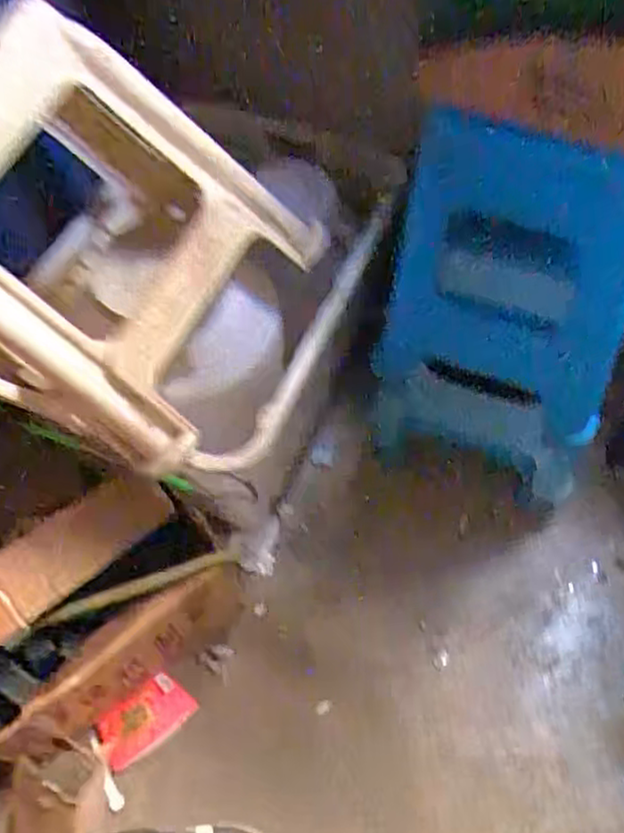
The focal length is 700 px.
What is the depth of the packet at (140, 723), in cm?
108.8
